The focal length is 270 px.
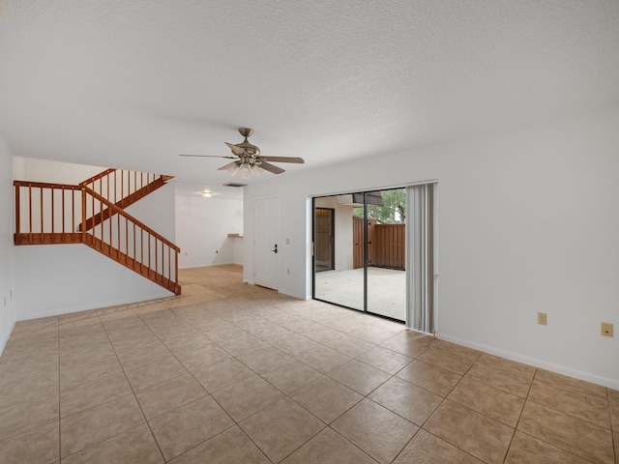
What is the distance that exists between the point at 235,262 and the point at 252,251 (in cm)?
407

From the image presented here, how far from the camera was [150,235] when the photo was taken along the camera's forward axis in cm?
556

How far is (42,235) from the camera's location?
13.6 ft

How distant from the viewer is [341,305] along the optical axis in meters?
4.78

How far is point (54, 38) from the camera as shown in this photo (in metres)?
1.54

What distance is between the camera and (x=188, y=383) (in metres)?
2.44

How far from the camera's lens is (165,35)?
1508 millimetres

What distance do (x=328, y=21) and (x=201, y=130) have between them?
6.58 feet

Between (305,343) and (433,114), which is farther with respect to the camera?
(305,343)

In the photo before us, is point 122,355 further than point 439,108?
Yes

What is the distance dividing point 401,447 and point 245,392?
1275 millimetres

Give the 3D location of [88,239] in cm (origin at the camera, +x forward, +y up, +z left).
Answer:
(454, -12, 373)

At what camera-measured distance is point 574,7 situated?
1.34 metres

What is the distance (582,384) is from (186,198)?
9.81 meters

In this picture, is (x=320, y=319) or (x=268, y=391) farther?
(x=320, y=319)

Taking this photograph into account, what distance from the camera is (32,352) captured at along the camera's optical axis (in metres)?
3.05

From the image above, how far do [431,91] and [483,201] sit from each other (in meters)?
1.56

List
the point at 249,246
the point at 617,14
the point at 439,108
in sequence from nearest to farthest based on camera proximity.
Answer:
1. the point at 617,14
2. the point at 439,108
3. the point at 249,246

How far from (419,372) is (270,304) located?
2.87 metres

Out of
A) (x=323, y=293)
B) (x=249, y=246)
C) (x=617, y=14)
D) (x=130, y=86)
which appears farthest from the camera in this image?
(x=249, y=246)

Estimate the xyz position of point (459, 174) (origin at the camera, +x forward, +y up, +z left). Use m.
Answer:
(3.21, 0.69, -1.79)

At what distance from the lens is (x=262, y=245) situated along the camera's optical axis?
6.29 m

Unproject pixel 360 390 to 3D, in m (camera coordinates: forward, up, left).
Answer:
(2.33, -1.37, -0.44)
